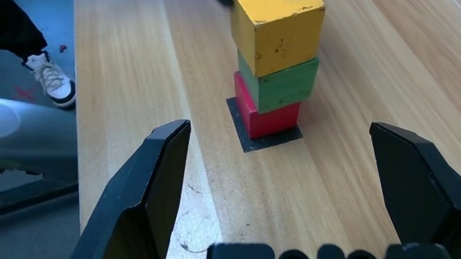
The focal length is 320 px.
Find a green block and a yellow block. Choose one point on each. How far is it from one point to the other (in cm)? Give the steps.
Green block: pixel (287, 86), depth ≈ 20.5 cm
Yellow block: pixel (278, 11), depth ≈ 15.9 cm
Difference in the image plane ≈ 3.5 cm
Depth difference = 20.5 - 15.9 = 4.6 cm
Straight-line distance = sqrt(difference in the image plane^2 + depth difference^2) = sqrt(3.5^2 + 4.6^2) = 5.8 cm
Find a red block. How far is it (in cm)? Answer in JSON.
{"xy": [278, 120], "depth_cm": 24.4}
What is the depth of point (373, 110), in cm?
27.1
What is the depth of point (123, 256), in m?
0.075
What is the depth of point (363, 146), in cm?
25.3
